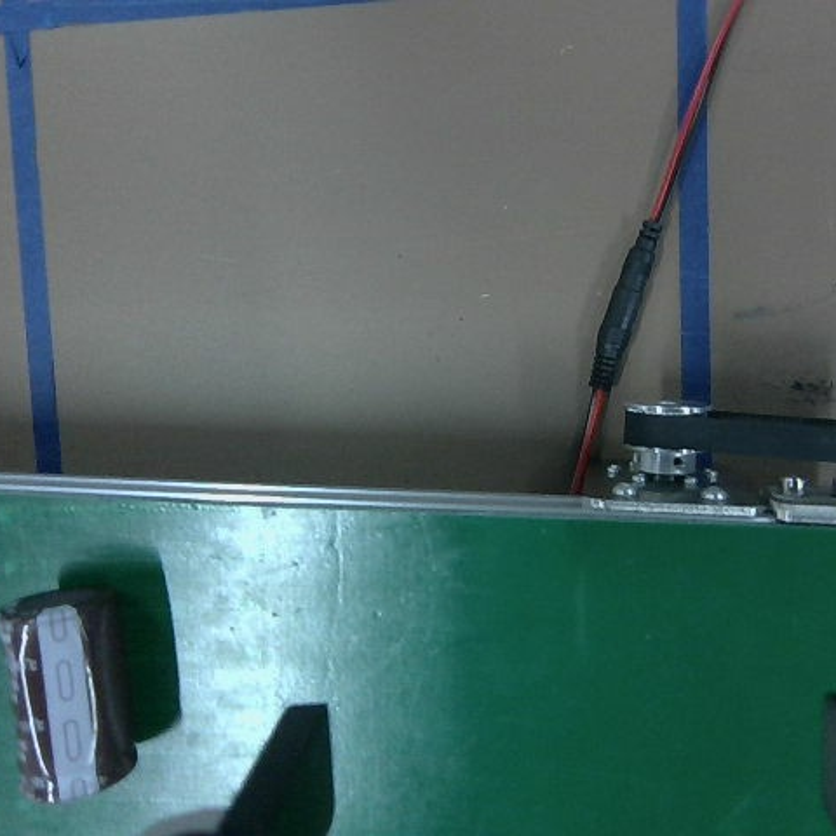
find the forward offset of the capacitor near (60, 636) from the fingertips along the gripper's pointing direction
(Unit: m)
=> It's 0.074 m.
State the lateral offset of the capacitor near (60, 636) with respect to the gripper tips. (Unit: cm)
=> 14.4 cm left to line up with the capacitor near (60, 636).
